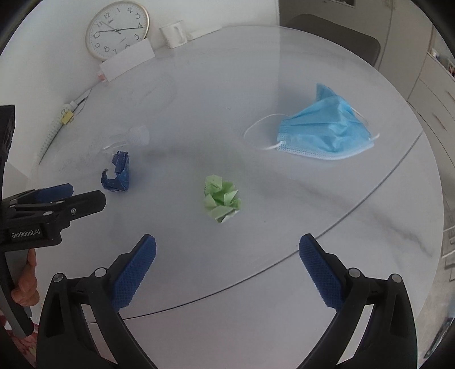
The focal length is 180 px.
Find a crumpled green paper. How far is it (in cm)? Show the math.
Pixel: (222, 201)
Edge pixels: (204, 202), (237, 193)
Size in pixels = √((237 - 204)² + (202 - 193)²) = 34 px
Actual size ≈ 3.3 cm
Distance from the camera = focal length · actual size / size in pixels = 180 · 3.3 / 34 = 17.5 cm
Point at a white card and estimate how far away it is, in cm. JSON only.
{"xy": [128, 60], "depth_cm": 40.9}
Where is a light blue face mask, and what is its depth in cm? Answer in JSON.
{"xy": [324, 133], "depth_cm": 17.5}
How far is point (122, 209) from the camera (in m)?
0.206
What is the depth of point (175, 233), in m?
0.183
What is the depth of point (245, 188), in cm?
19.4
